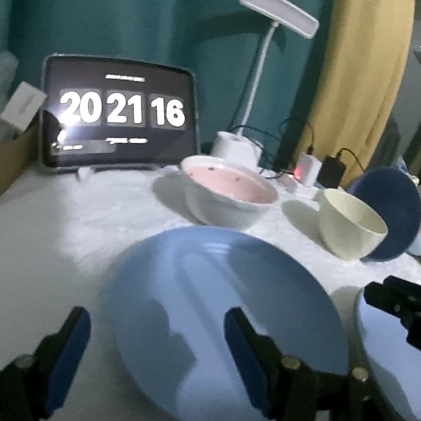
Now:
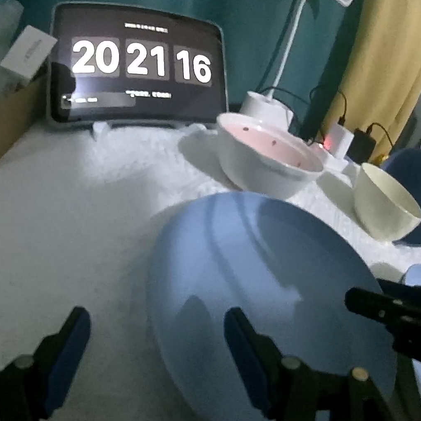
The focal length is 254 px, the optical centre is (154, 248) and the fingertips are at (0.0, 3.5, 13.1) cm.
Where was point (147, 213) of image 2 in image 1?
[119, 247]
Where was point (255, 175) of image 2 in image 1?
[213, 211]
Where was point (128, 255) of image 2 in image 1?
[102, 279]
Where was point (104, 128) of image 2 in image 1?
[88, 172]
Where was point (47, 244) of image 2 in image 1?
[38, 269]
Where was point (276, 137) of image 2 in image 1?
[239, 174]
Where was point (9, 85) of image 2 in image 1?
[7, 135]
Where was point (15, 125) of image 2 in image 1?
[12, 169]
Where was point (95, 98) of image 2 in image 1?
[80, 146]
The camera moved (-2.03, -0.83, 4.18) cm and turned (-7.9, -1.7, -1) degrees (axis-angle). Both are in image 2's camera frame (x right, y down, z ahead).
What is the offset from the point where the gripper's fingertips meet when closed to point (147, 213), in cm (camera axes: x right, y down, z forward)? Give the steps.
In image 1: (119, 247)
Lens distortion: small
With the camera's turn undone = (119, 247) rotated by (7.9, 1.7, 1) degrees = (127, 211)
Shift in x = 127 − 147 = -20 px
Pixels from centre = 127 − 154 = -27 px
Depth = (focal length × move right − pixels from centre × move ahead) ÷ shift = (254 × (-2.03) − (-27) × 4.18) ÷ (-20) = (-515.62 − (-112.86)) ÷ (-20) = -402.76 ÷ (-20) = 20.1 cm
Right of the camera = (x − centre x) × depth ÷ focal length = (147 − 154) × 20.1 ÷ 254 = -0.6 cm
Down from the camera = (y − centre y) × depth ÷ focal length = (213 − 248) × 20.1 ÷ 254 = -2.8 cm
Offset = (right, down, depth) − fingertips = (-0.6, -2.8, 20.1) − (0.0, 3.5, 13.1) = (-0.6, -6.3, 7.0) cm
Between the fingers? no
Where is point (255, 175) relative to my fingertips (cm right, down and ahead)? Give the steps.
In image 1: (213, 211)
Lens distortion: too large to triangulate
Depth ≈ 20.4 cm
Right of the camera ≈ 8.8 cm
Down from the camera ≈ -6.4 cm
Offset = (right, down, depth) − fingertips = (8.8, -6.4, 20.4) − (0.0, 3.5, 13.1) = (8.8, -9.9, 7.3) cm
Between the fingers? no
